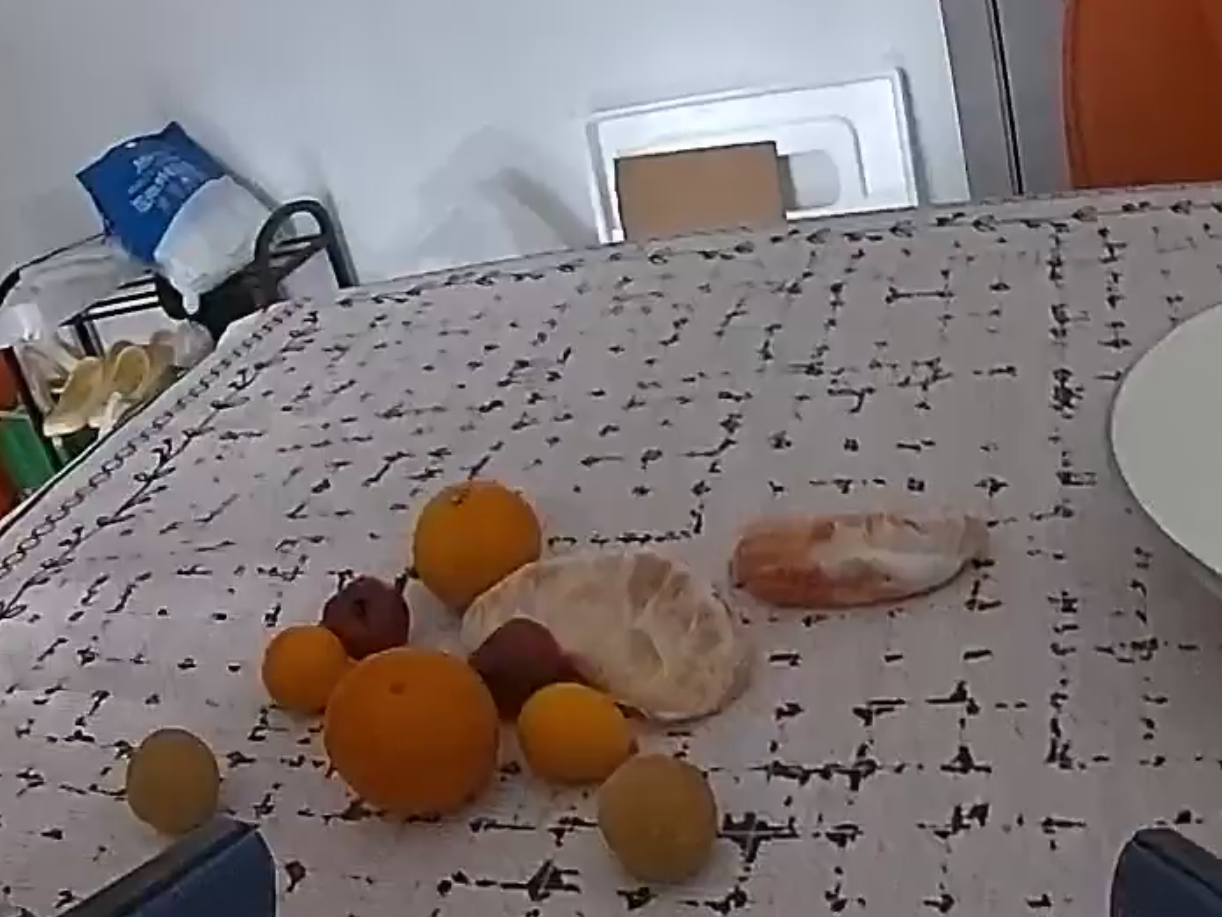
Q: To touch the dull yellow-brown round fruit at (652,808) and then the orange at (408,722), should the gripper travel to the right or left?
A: left
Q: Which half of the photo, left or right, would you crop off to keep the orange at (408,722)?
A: right
